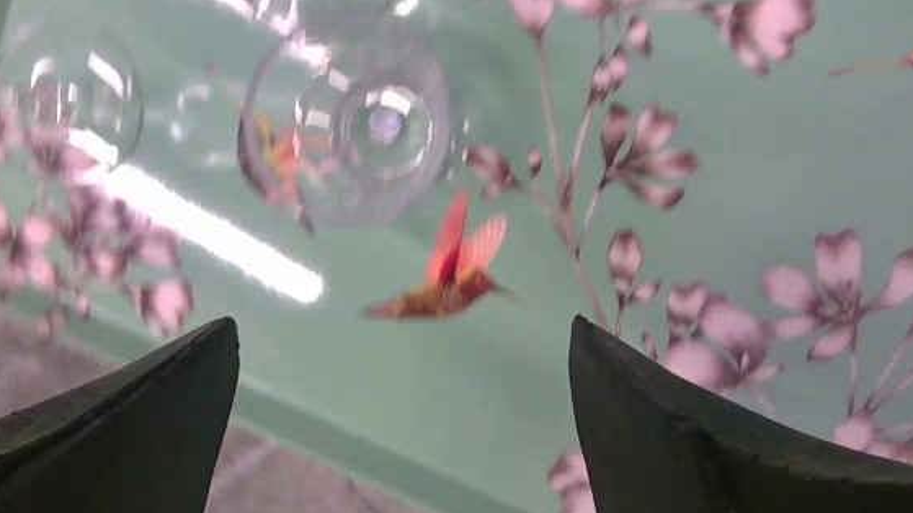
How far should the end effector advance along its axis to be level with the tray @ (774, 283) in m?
0.070 m

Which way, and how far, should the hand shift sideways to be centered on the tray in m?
right by 0.141 m

